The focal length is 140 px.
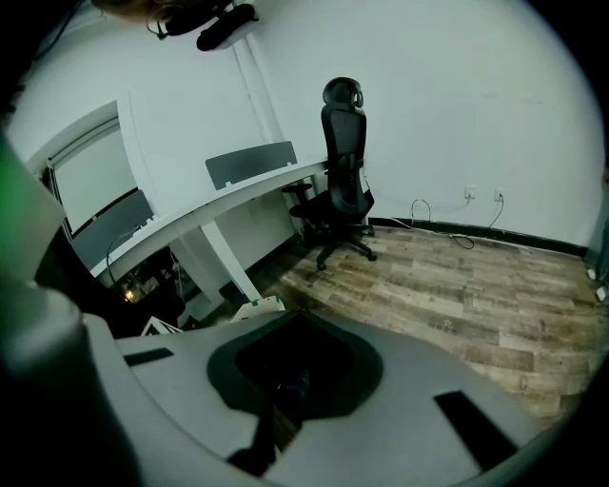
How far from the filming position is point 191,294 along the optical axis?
1.184 meters

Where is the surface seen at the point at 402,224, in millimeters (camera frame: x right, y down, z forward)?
(957, -155, 1211)

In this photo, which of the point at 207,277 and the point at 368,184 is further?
the point at 368,184

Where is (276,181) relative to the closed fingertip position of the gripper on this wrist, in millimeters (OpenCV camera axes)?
(-101, -303, 464)

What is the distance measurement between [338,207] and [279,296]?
1.882 ft

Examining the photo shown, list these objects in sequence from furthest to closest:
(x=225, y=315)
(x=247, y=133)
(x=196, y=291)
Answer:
(x=196, y=291) → (x=247, y=133) → (x=225, y=315)

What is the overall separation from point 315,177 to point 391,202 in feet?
2.604

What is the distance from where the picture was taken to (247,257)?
125.8 cm

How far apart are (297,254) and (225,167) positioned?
0.968 m

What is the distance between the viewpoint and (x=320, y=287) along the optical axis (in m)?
0.953

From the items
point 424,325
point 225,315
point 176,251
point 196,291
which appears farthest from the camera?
point 196,291

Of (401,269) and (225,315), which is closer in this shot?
(401,269)

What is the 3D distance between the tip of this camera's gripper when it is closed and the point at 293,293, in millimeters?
928

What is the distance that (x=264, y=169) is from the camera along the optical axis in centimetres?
108.8

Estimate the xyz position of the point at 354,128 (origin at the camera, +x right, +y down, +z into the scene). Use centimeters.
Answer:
(32.1, -69.5, 73.2)

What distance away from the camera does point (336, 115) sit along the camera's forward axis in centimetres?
56.3

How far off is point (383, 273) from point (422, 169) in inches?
34.05

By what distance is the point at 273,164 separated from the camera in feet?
3.728

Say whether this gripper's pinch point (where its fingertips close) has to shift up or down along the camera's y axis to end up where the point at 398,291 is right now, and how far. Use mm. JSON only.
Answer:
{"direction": "down", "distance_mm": 239}

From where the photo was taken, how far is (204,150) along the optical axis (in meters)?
0.837

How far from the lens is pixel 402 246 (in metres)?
1.019

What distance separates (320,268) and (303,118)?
138.2 centimetres

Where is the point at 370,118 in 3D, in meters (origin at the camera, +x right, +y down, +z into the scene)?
(0.548, -0.989, 0.889)

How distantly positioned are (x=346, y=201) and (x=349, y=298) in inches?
22.99

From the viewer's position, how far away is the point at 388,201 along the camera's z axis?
1.197m

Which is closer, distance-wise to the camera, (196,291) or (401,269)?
(401,269)

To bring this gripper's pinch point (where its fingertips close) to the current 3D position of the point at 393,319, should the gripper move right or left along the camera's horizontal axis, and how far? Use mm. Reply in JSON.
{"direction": "right", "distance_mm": 462}
